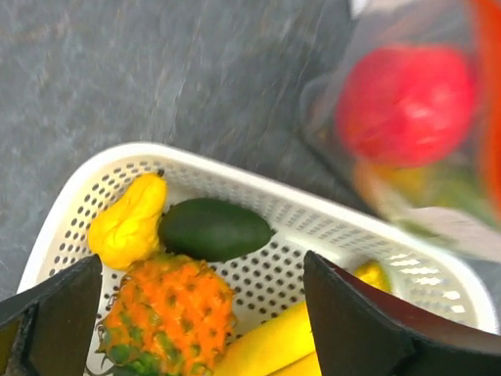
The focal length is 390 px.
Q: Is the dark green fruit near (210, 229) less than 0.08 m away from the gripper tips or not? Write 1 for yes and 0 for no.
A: 0
